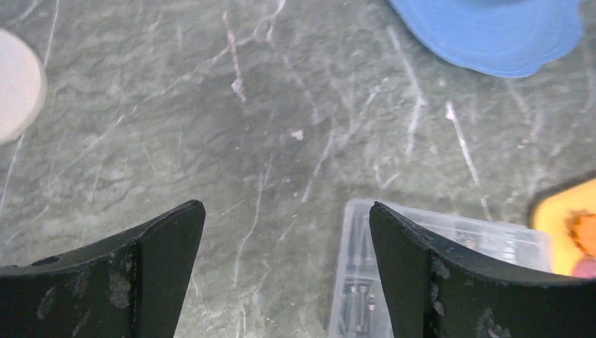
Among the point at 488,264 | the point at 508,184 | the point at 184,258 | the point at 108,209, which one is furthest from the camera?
the point at 508,184

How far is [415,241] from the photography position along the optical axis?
9.3 cm

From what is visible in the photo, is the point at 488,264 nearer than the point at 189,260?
Yes

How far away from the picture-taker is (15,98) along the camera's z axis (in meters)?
0.28

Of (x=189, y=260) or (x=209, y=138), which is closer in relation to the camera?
(x=189, y=260)

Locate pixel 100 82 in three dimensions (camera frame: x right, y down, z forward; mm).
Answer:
(-197, -88, 301)

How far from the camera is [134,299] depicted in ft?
0.29

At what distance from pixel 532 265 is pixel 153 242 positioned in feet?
1.10

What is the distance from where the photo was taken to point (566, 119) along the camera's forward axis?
1.188 feet

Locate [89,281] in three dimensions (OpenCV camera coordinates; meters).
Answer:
(-0.047, 0.025, 0.068)

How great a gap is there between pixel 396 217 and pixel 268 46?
0.888ft

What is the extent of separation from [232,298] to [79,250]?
0.22m

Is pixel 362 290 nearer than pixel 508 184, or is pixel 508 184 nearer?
pixel 362 290

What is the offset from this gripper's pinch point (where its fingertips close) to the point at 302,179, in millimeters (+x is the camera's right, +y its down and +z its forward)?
(12, -9, 161)

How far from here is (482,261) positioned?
0.08 metres

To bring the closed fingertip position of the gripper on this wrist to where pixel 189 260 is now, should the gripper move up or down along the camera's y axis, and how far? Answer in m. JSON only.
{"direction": "down", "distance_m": 0.022}

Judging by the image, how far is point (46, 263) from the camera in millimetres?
75

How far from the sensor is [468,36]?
0.36 m

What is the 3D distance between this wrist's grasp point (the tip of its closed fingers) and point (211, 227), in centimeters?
16.5

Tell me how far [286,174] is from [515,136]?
0.27 m

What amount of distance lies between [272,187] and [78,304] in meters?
0.24

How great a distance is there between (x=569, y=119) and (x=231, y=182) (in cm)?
40.6

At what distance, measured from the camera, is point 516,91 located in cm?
36.0

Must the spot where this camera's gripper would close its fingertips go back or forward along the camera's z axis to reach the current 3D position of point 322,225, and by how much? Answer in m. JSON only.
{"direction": "forward", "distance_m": 0.156}

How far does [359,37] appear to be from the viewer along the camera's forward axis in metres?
0.34

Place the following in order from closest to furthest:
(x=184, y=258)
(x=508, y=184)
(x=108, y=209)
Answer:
(x=184, y=258) < (x=108, y=209) < (x=508, y=184)

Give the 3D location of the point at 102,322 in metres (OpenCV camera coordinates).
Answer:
(-0.047, 0.037, 0.073)
